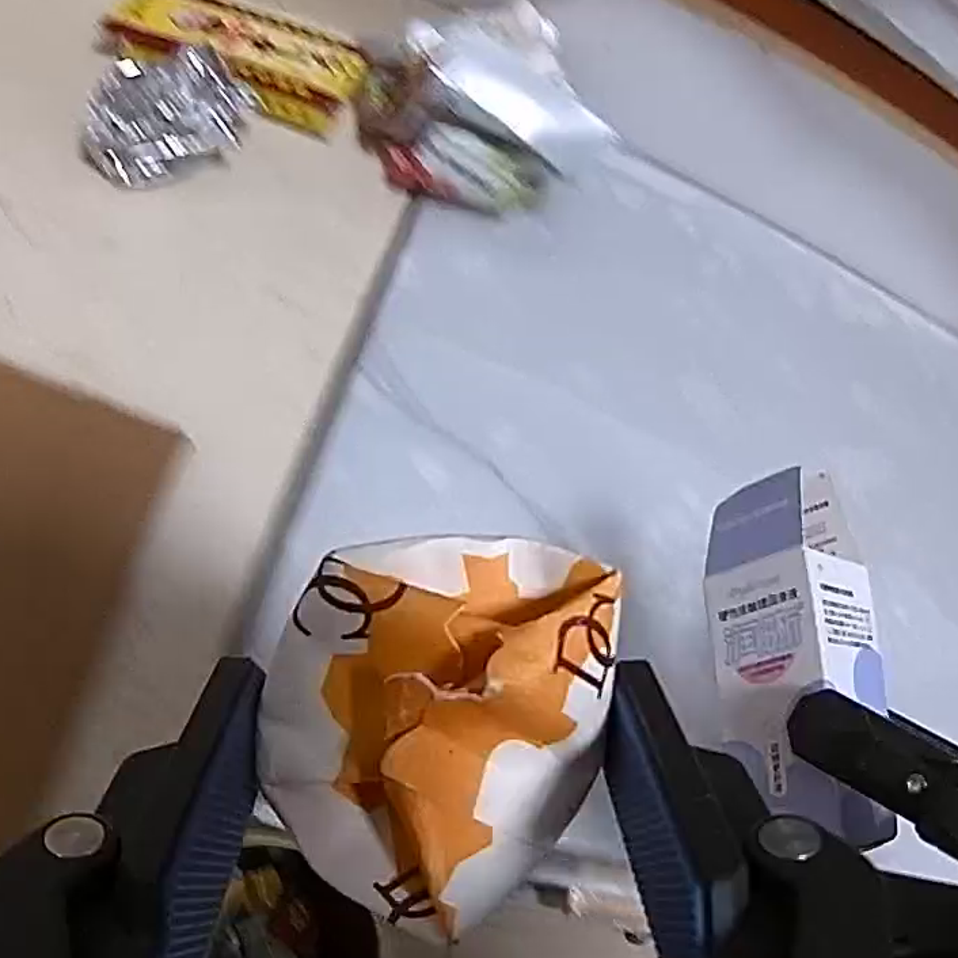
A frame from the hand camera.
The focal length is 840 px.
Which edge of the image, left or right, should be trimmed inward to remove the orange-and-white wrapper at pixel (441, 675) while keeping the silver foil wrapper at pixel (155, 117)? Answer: right
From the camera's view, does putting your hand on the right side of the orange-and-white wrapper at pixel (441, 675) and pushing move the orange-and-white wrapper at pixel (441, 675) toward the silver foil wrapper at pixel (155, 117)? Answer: yes
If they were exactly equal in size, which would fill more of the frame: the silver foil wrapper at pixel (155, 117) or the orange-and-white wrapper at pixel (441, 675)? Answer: the orange-and-white wrapper
